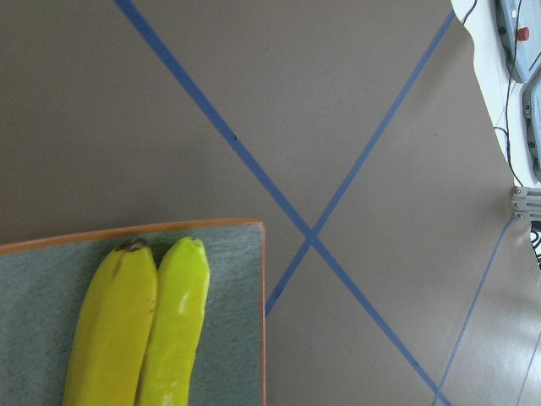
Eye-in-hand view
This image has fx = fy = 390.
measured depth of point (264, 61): 0.35 m
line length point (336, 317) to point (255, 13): 0.32 m
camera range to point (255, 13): 0.34 m
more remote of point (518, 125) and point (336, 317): point (518, 125)
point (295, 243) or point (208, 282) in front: point (208, 282)
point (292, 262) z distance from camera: 0.39 m
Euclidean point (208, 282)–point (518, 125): 1.08 m
